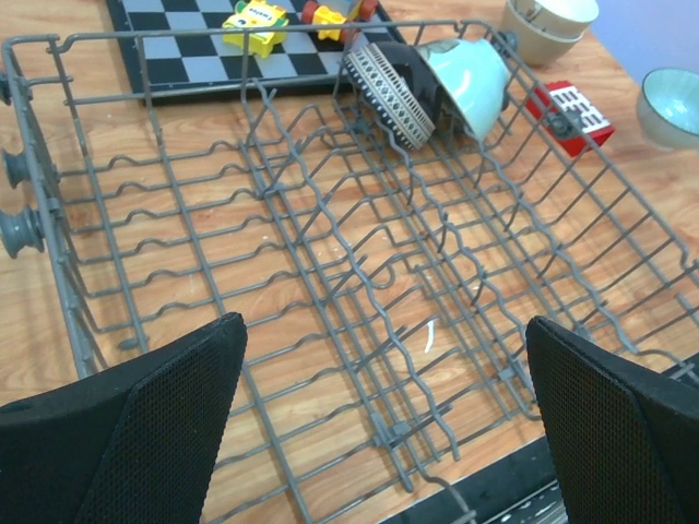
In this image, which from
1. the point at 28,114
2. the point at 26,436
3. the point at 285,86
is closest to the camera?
the point at 26,436

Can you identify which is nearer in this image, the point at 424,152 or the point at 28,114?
the point at 28,114

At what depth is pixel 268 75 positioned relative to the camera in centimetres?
48.5

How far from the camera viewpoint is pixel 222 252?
1.279 feet

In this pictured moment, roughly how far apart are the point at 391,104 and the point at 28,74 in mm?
325

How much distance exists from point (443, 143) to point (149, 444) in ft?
1.586

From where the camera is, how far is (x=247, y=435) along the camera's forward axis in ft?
1.049

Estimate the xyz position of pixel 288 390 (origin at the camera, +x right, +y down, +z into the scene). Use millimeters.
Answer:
(-42, 91, 339)

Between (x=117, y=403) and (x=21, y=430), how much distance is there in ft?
0.070

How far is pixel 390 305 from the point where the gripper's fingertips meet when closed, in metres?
0.233

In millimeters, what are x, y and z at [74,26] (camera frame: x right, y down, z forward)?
(-271, -233, 487)

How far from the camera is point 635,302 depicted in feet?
1.515

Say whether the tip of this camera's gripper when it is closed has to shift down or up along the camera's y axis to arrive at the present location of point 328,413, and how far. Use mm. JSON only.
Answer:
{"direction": "down", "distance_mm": 88}

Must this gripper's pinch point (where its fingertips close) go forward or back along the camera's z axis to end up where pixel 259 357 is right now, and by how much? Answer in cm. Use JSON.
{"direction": "forward", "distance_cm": 20.1}

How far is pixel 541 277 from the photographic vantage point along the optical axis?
0.439 meters

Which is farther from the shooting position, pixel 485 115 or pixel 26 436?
pixel 485 115

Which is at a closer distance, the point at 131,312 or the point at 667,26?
the point at 131,312

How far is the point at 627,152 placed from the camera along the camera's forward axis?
604mm

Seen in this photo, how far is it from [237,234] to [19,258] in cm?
15.2

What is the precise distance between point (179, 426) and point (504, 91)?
18.18 inches

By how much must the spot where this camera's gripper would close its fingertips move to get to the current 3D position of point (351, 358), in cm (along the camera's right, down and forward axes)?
(-0.9, 5.5, 21.8)

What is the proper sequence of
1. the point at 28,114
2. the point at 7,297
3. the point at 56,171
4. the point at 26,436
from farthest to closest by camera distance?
1. the point at 56,171
2. the point at 7,297
3. the point at 28,114
4. the point at 26,436

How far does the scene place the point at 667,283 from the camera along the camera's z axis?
1.546 feet

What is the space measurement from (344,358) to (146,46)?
35.6cm

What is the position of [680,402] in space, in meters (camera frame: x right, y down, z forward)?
(0.057, 0.024, 0.076)

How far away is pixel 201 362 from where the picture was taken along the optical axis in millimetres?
119

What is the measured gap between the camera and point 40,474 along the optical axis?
66 mm
